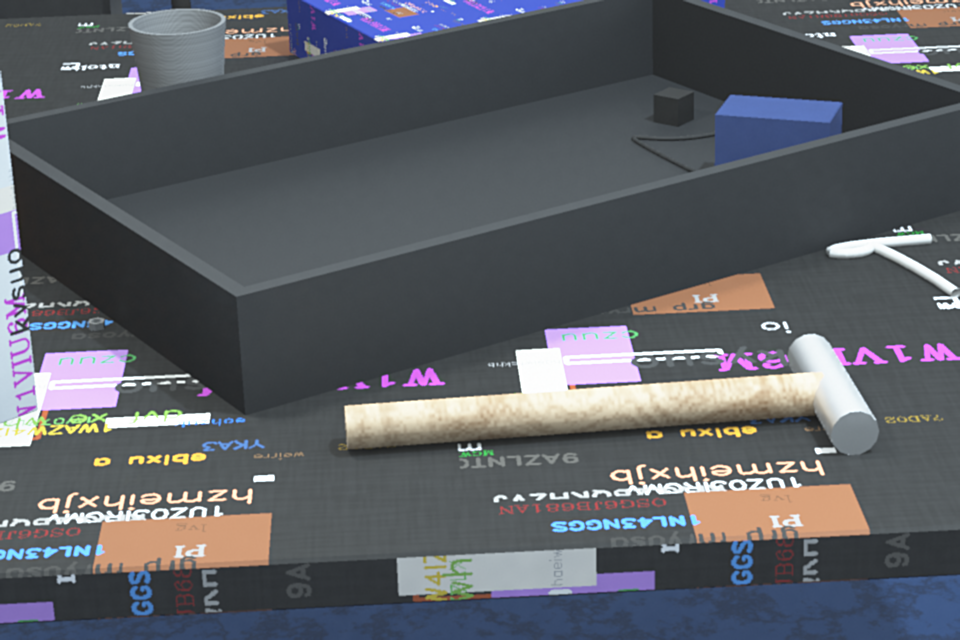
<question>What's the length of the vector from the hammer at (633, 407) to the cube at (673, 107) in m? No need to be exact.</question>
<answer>0.6 m</answer>
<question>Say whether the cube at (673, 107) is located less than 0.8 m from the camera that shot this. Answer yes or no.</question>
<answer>no</answer>
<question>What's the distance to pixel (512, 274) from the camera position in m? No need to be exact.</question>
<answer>1.5 m</answer>
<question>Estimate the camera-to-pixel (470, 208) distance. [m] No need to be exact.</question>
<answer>1.7 m</answer>
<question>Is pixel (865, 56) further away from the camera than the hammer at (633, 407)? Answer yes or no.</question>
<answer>yes</answer>
